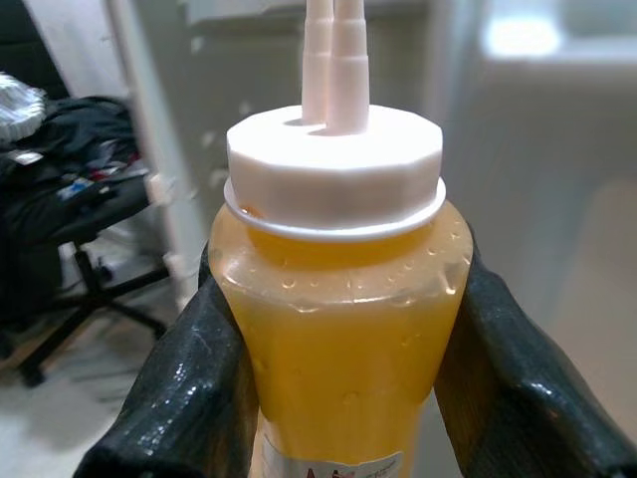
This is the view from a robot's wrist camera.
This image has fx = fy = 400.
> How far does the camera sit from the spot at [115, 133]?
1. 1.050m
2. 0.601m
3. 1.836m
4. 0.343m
1
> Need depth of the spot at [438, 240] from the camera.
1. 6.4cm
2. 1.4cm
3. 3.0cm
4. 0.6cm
1
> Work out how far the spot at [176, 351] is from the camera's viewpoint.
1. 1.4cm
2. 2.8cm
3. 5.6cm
3
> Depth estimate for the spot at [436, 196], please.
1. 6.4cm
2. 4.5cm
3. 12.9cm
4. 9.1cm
1
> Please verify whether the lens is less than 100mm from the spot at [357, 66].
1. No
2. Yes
2
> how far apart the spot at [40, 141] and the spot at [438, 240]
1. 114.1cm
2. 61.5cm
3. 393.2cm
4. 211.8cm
1
